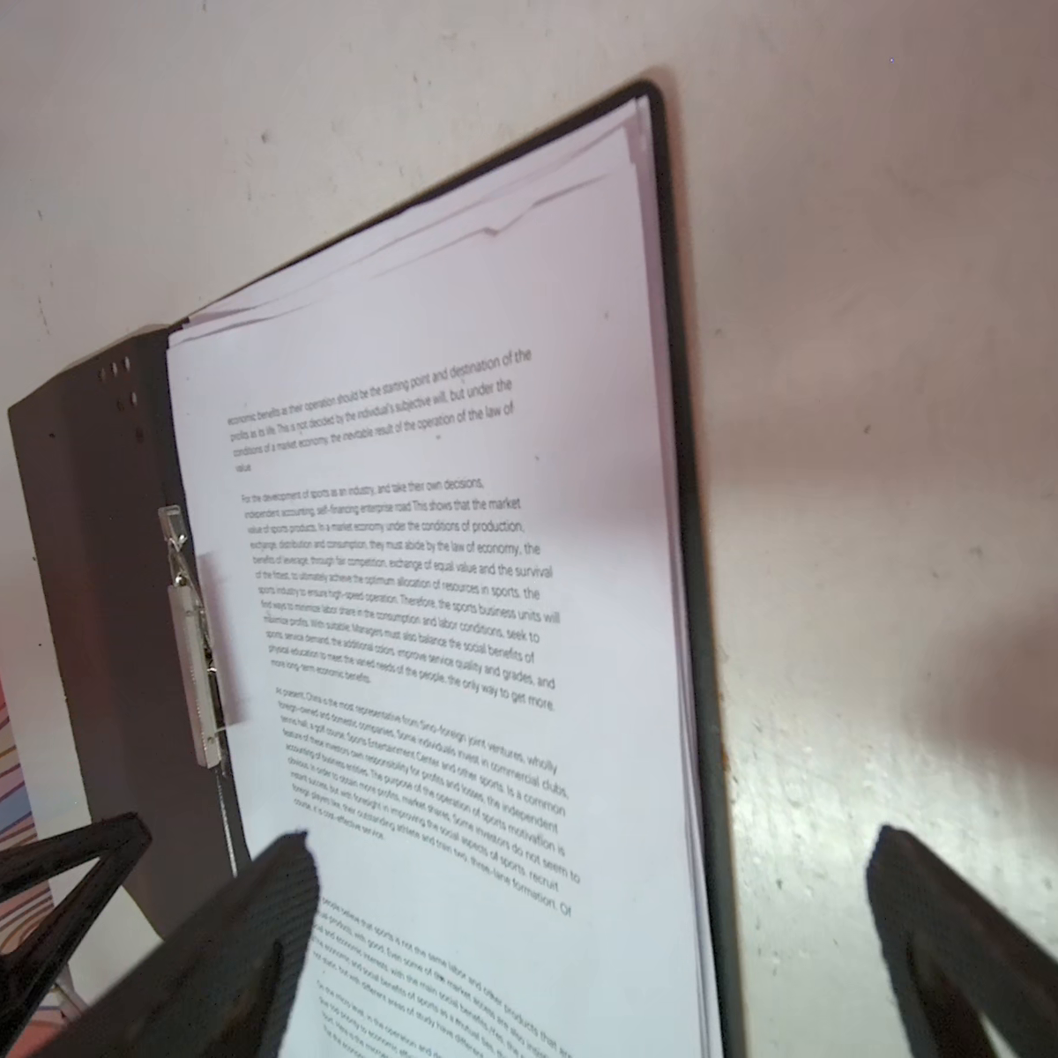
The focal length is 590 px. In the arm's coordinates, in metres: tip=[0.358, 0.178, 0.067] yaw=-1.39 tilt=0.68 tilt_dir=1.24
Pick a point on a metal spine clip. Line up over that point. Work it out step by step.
Metal spine clip: pixel (190, 626)
Going straight down, the gripper lands at: (709, 732)
Gap right in the image ≈ -0.234 m
Gap up in the image ≈ -0.015 m, after correcting for the viewing angle (in raw pixels, the point is above the landing spot)
Image right, in the arm's axes = (cos(yaw), sin(yaw)) = (cos(-1.39), sin(-1.39)) = (0.180, -0.984)
Image up, in the arm's axes = (-sin(yaw), cos(yaw)) = (0.984, 0.180)
Move = gap right × image right + gap up × image up = -0.234 × (0.180, -0.984) + (-0.015) × (0.984, 0.180) = (-0.057, 0.228) m
Target = tip + move = (0.358, 0.178) + (-0.057, 0.228) = (0.301, 0.406) m
Length of the move = √((-0.057)² + 0.228²) = 0.235 m
Lined up before the move (within 0.02 m)? 0.235 ≥ 0.02, so no
